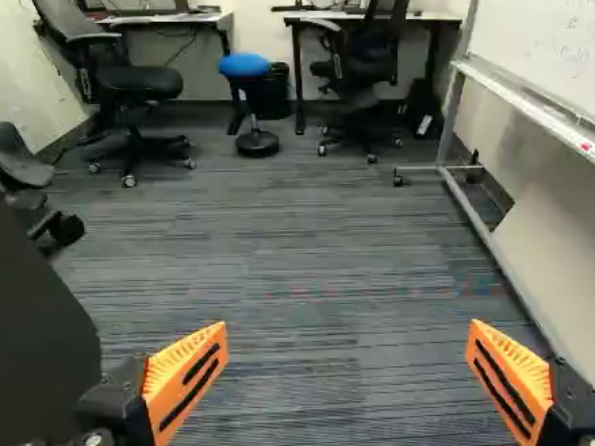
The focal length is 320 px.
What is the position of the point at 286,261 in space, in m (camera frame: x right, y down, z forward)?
(-0.050, 0.180, 1.494)

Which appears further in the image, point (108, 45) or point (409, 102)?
point (409, 102)

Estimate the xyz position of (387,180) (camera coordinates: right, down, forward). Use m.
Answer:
(0.578, -0.271, 2.045)

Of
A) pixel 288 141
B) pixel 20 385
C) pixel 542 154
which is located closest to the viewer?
pixel 20 385

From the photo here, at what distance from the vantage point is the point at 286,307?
4.175 feet

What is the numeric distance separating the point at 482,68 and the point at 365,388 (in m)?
1.445

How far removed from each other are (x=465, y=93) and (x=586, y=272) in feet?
5.480

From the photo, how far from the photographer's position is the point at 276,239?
5.350 ft

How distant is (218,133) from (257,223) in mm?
1355

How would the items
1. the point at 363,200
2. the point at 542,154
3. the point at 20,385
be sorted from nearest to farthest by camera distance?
1. the point at 20,385
2. the point at 542,154
3. the point at 363,200

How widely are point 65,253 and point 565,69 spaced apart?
210.5cm

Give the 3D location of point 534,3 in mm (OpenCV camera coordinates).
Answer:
(795, -738, 1055)

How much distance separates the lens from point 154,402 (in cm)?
12.4

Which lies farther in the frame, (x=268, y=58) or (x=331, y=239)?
(x=268, y=58)

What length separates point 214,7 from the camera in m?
2.760

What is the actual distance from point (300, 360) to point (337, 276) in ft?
1.392

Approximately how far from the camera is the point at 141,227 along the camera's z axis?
1.788 meters

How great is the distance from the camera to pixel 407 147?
95.94 inches

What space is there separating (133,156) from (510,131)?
7.485 ft

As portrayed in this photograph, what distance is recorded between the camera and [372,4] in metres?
1.814

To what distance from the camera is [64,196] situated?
2095 millimetres

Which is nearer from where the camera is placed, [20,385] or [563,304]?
[20,385]

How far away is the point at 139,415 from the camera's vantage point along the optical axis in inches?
4.60
